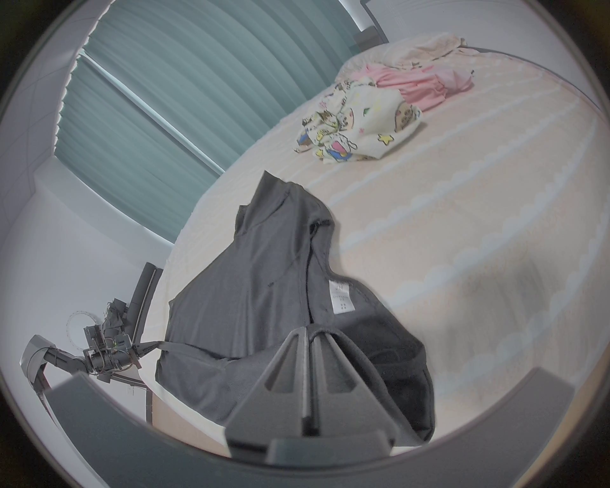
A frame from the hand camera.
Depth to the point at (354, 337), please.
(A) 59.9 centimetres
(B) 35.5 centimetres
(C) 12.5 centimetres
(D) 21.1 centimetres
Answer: C
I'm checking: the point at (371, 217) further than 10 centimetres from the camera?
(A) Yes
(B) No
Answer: A
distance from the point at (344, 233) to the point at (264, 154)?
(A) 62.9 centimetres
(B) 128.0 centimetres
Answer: A
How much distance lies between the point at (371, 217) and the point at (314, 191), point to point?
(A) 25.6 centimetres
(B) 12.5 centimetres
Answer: B
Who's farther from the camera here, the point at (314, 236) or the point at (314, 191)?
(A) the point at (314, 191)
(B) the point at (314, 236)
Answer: A
